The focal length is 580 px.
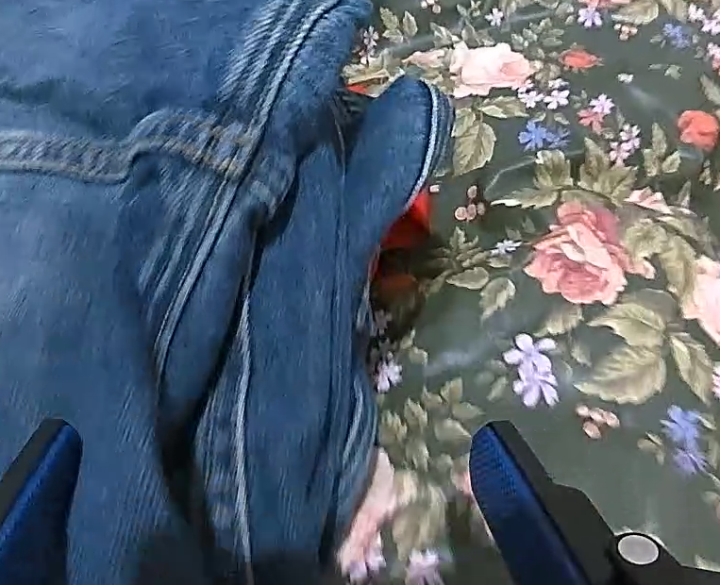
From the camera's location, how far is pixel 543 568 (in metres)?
0.079

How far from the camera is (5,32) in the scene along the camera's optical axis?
153mm

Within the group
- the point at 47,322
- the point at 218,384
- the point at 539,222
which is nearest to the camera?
the point at 47,322

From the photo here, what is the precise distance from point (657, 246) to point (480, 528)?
14.2cm

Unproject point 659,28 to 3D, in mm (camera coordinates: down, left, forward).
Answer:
(-163, -197, 308)

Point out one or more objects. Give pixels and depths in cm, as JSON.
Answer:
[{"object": "bedspread", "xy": [668, 224], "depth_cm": 23.8}]

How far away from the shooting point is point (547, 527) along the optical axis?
0.081 meters

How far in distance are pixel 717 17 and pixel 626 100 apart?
0.125 metres

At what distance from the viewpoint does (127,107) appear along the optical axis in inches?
5.69

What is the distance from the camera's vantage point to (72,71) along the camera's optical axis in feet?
0.490

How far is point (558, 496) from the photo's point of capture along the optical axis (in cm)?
8.7

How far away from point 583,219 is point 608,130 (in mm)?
68

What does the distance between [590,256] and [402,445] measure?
4.37 inches

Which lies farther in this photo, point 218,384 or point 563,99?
point 563,99

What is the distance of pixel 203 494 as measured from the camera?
0.133 m

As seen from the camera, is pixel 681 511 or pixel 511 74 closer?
pixel 681 511

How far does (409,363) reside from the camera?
212 mm

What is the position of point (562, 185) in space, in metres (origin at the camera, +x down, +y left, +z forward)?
(-0.049, -0.097, 0.260)
